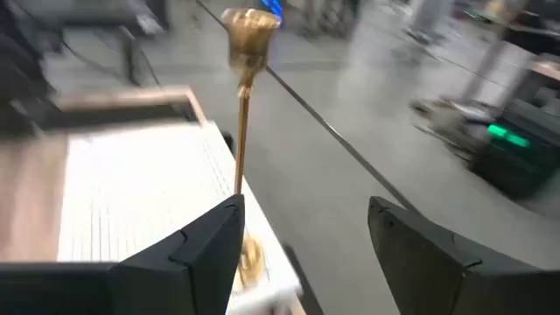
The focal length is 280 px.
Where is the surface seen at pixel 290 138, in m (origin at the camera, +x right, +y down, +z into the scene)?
(0.083, -0.162, 2.299)

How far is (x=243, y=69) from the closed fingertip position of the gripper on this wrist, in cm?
9.3

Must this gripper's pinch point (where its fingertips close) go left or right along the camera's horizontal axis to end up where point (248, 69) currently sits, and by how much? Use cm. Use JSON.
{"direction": "left", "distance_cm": 2.9}

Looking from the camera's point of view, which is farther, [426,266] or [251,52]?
[251,52]

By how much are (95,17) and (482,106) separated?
141.42 inches

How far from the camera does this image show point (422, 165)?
2.296 m

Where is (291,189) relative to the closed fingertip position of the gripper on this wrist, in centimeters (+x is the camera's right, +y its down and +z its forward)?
(6.3, 18.2, 175.4)

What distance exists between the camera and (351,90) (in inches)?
126.30

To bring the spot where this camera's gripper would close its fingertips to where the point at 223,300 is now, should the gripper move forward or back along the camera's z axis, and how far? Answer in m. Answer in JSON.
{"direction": "back", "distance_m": 0.027}

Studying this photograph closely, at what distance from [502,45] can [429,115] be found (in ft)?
2.830

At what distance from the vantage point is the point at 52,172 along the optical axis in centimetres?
52.6

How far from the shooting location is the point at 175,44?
338.1 cm

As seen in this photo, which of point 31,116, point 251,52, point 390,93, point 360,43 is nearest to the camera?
point 251,52

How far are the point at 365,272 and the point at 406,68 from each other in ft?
11.479

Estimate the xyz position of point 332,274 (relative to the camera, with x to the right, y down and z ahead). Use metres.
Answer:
(0.263, 0.592, 1.447)

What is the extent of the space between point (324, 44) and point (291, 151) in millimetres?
2819

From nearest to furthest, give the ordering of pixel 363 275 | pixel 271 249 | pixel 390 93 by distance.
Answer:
pixel 271 249, pixel 363 275, pixel 390 93

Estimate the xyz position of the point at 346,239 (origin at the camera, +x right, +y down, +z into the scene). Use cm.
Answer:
(37.7, 46.4, 163.0)

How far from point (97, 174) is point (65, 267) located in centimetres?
60.5

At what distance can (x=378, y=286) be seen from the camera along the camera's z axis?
1.436m

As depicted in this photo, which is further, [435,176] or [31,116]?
[435,176]

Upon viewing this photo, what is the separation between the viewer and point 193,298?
0.198 ft

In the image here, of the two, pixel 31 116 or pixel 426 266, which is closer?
pixel 426 266

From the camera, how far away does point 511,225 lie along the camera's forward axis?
1930 mm

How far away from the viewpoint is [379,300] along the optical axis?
138.0 cm

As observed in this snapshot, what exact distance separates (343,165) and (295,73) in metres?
1.593

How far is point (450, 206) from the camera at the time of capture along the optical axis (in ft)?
6.458
